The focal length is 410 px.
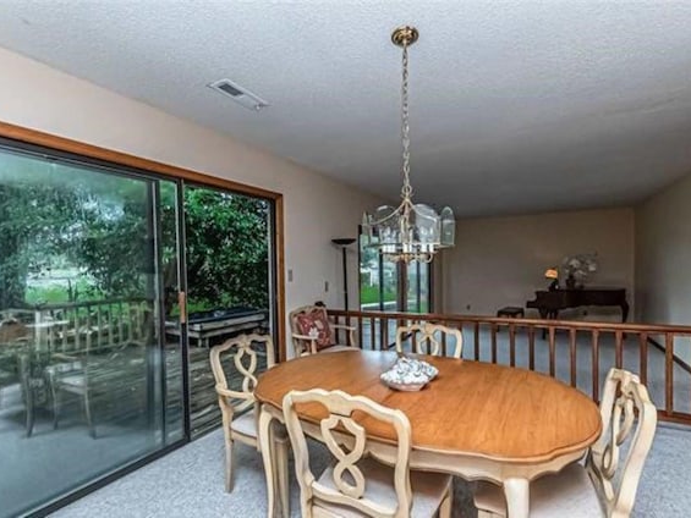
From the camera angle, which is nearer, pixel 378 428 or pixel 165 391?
pixel 378 428

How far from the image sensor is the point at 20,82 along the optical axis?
2.09 metres

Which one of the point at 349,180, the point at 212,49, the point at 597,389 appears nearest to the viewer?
the point at 212,49

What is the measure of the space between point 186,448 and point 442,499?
2.09 meters

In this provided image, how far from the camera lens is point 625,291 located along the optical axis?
7482 millimetres

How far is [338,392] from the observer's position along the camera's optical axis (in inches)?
55.9

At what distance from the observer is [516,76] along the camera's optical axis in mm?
2354

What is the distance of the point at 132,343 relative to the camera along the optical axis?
9.09 feet

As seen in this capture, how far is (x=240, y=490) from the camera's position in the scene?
241 centimetres

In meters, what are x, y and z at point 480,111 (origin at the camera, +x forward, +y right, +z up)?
(2.89, 0.94, 1.03)

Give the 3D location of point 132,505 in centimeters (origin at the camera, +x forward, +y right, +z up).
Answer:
(230, -119, -138)

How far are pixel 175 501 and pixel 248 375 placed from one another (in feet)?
2.54

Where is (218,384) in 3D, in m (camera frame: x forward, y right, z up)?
(2.38, -0.74, -0.72)

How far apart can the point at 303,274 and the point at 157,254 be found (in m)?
1.82

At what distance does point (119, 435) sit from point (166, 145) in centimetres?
198

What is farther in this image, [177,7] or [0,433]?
[0,433]

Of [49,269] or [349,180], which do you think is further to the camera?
[349,180]

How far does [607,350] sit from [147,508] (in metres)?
6.33

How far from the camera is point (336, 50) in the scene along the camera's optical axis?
2052 mm

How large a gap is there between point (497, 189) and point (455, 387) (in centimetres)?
451

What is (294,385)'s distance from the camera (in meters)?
2.09

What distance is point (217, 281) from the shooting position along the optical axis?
3624mm

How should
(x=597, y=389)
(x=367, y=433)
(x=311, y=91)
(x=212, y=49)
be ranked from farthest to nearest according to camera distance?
1. (x=597, y=389)
2. (x=311, y=91)
3. (x=212, y=49)
4. (x=367, y=433)
